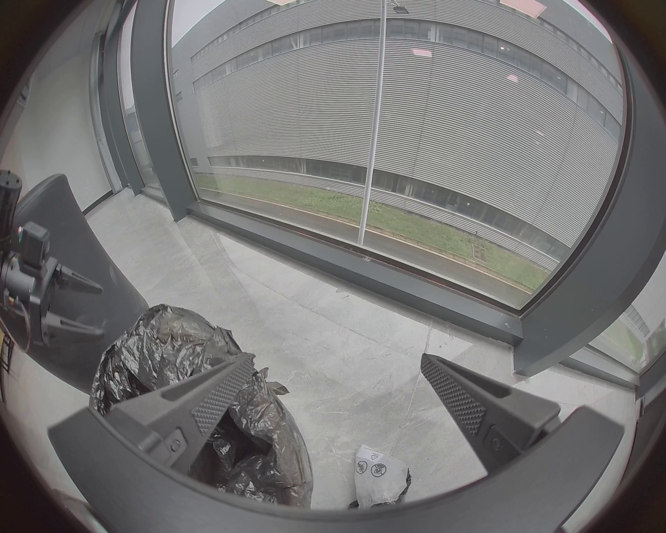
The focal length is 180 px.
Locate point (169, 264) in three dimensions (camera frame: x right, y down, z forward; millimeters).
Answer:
(-587, -11, 516)

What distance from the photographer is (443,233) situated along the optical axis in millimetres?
369

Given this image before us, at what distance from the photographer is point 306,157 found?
0.411 meters

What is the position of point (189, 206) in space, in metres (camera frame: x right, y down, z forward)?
(-0.722, -0.311, 0.741)

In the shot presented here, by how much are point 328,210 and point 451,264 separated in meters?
0.354

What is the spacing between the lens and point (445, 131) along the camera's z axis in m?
0.242

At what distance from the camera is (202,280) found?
471 millimetres

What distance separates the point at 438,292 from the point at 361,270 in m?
0.199

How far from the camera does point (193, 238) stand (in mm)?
619

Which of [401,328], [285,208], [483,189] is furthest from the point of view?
[285,208]

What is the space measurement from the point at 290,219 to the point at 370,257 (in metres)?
0.293

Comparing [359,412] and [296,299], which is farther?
[296,299]

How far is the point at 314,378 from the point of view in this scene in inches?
12.28

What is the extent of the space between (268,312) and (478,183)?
0.529 meters

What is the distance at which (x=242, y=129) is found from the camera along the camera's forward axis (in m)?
0.430

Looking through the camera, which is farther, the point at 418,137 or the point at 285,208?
the point at 285,208

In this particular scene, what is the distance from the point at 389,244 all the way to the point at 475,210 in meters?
0.222

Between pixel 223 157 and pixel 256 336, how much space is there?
62.4 centimetres

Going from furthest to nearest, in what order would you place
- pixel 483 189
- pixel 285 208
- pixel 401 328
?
pixel 285 208 > pixel 401 328 > pixel 483 189

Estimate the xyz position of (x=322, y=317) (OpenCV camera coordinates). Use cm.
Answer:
(-2.2, 11.3, 40.3)

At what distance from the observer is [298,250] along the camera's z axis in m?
0.500

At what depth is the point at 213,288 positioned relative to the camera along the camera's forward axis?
453mm

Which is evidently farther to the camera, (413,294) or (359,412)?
(413,294)
